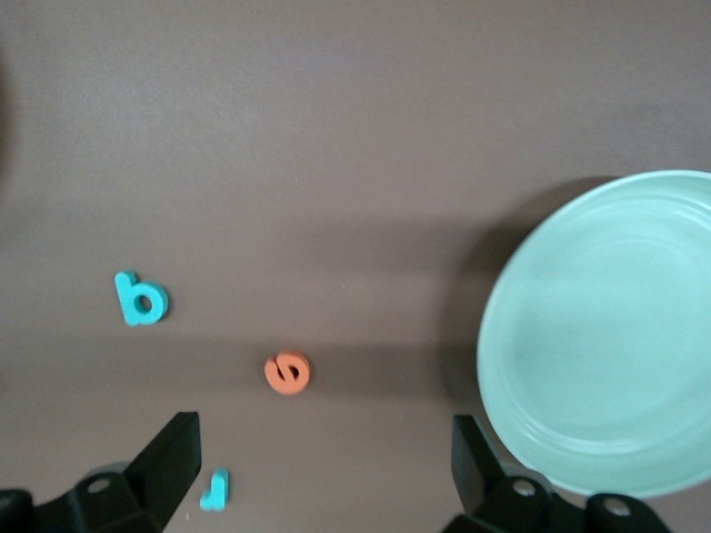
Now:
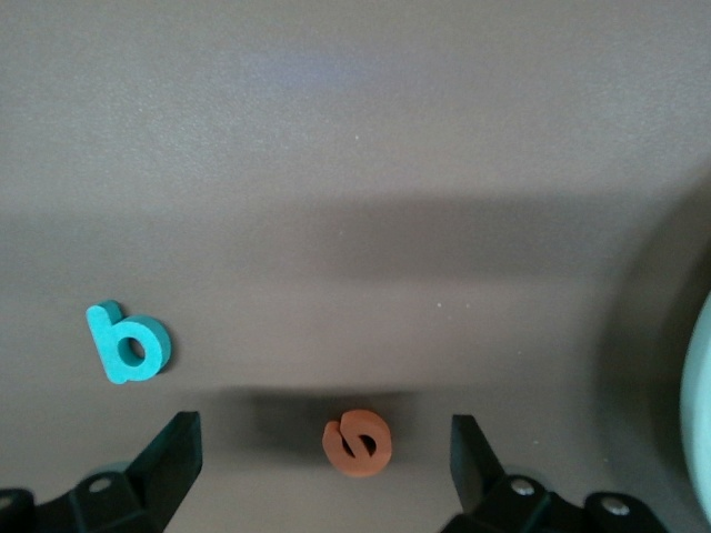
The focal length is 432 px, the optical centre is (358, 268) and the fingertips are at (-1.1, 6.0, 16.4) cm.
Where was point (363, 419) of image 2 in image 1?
[292, 355]
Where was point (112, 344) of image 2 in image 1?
[130, 299]
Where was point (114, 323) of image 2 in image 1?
[133, 285]
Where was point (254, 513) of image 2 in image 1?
[215, 418]
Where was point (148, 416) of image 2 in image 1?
[149, 350]
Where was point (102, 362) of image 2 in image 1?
[122, 310]
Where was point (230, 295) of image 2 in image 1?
[211, 272]
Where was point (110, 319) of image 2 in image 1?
[130, 282]
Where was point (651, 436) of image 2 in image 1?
[472, 377]
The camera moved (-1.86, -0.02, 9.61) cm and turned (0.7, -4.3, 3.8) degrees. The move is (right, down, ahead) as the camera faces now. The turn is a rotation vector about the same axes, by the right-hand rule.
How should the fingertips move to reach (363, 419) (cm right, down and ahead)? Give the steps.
In image 1: (292, 355)
Lens distortion: small
Corrected for the turn = (292, 355) rotated by (-0.7, 4.3, -3.8) degrees = (331, 363)
Shift in y = 363 - 419 = -56 px
Pixels from centre = 363 - 268 = 95 px
Depth = (focal length * move down - pixels from centre * move ahead) / shift = (432 * (-0.02) - 95 * 9.61) / (-56) = (-8.64 - 912.95) / (-56) = -921.59 / (-56) = 16.5 cm
Right of the camera = (x - centre x) * depth / focal length = (363 - 358) * 16.5 / 432 = 0.2 cm
Down from the camera = (y - centre y) * depth / focal length = (419 - 268) * 16.5 / 432 = 5.8 cm
From the fingertips = (right, down, depth) - fingertips = (0.2, 5.8, 16.5) - (-1.1, 6.0, 16.4) = (1.3, -0.2, 0.1) cm
Between the fingers? yes
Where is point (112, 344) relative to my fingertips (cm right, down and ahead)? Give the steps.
In image 1: (130, 299)
Lens distortion: small
Corrected for the turn = (130, 299) rotated by (-0.7, 4.3, -3.8) degrees = (172, 317)
Shift in x = 172 - 112 = 60 px
Pixels from centre = 172 - 358 = -186 px
Depth = (focal length * move right - pixels from centre * move ahead) / shift = (432 * (-1.86) - (-186) * 9.61) / 60 = (-803.52 - (-1787.46)) / 60 = 983.94 / 60 = 16.4 cm
Right of the camera = (x - centre x) * depth / focal length = (112 - 358) * 16.4 / 432 = -9.3 cm
Down from the camera = (y - centre y) * depth / focal length = (344 - 268) * 16.4 / 432 = 2.9 cm
From the fingertips = (right, down, depth) - fingertips = (-9.3, 2.9, 16.4) - (-1.1, 6.0, 16.4) = (-8.2, -3.1, 0.0) cm
Between the fingers? no
